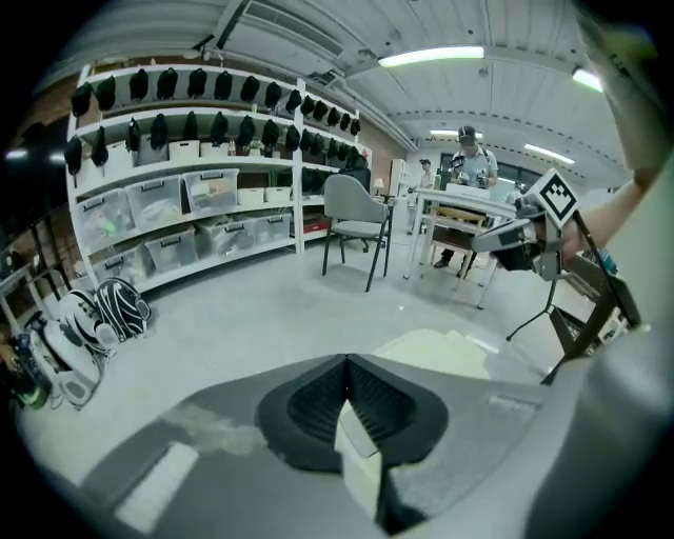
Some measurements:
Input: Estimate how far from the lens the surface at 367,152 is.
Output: 206.7 cm
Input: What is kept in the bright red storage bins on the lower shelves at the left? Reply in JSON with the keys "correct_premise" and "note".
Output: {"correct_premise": false, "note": "The storage bins on the lower shelves at the left are clear plastic, not bright red."}
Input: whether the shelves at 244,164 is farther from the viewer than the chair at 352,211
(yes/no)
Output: yes
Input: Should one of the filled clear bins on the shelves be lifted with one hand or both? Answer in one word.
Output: Both
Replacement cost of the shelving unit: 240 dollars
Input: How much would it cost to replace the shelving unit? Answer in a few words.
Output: 240 dollars
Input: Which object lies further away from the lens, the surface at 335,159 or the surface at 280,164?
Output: the surface at 335,159
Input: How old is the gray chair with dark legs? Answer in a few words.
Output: Can't tell from the photo.
